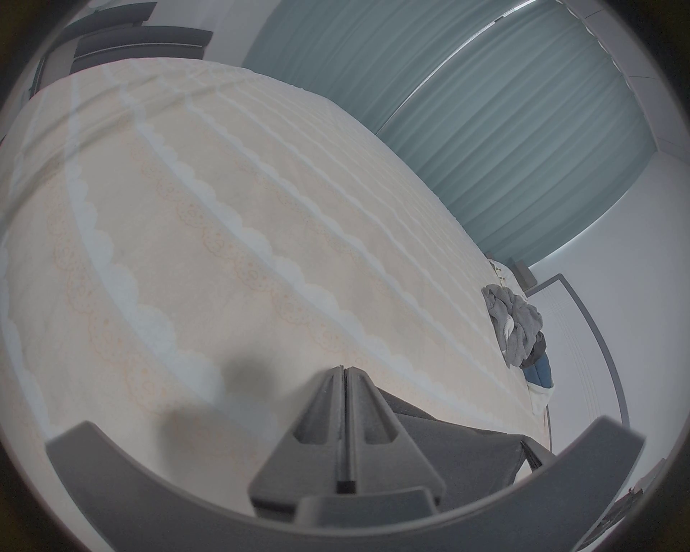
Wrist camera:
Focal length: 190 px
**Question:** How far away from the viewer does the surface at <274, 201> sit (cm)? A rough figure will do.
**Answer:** 14cm

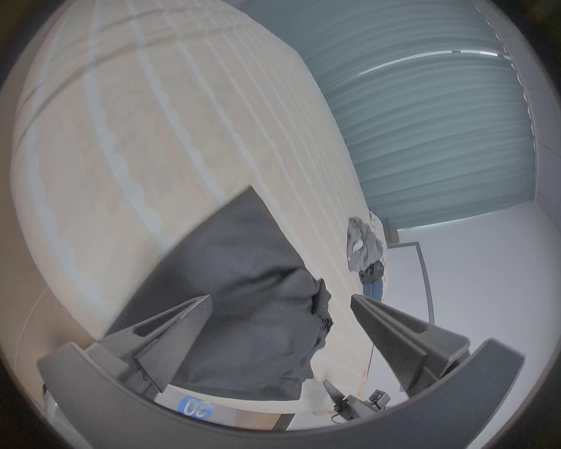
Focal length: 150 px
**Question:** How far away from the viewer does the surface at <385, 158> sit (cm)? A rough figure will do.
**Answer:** 122cm

